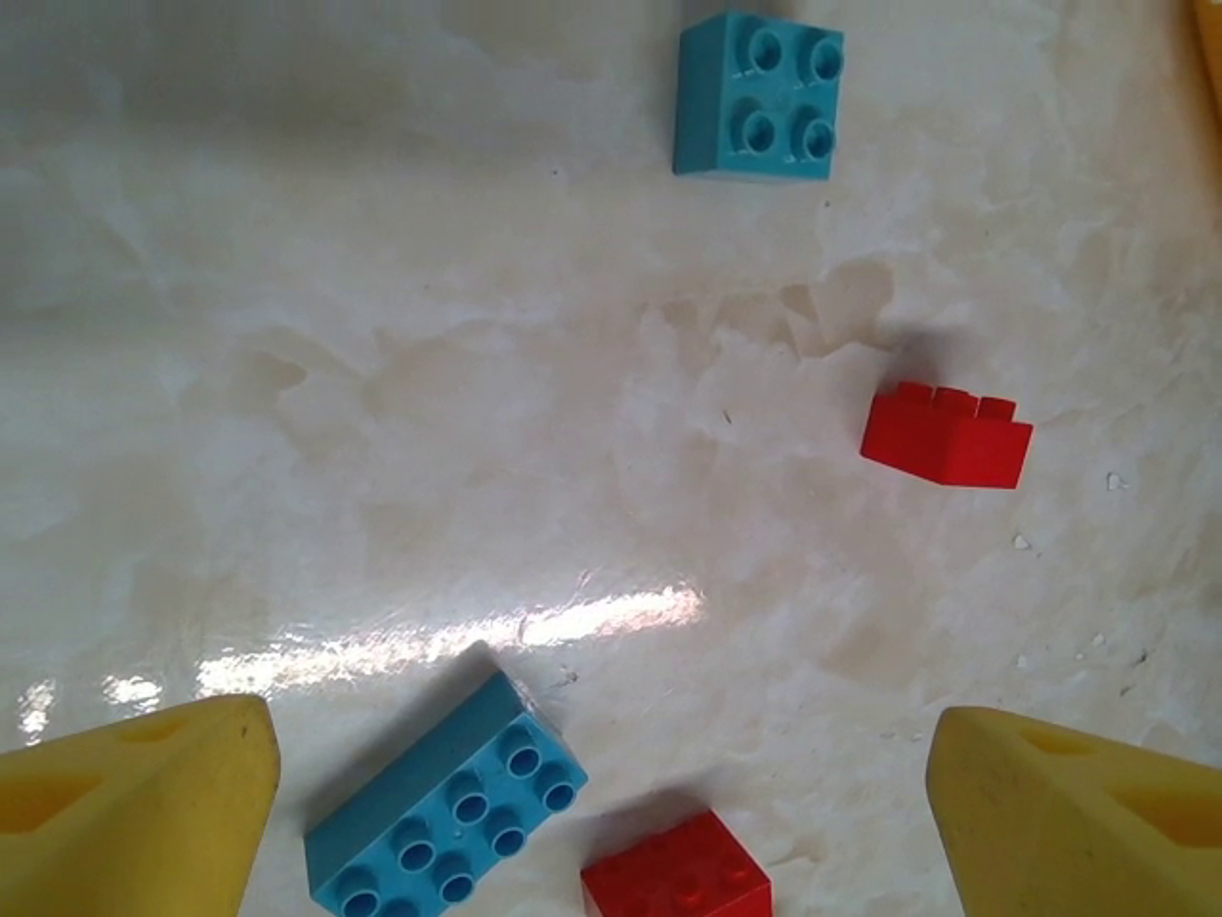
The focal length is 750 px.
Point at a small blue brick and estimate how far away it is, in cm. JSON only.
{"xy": [455, 803], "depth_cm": 17.3}
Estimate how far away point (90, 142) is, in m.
0.132
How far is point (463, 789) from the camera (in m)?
0.175
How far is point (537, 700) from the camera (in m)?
0.204
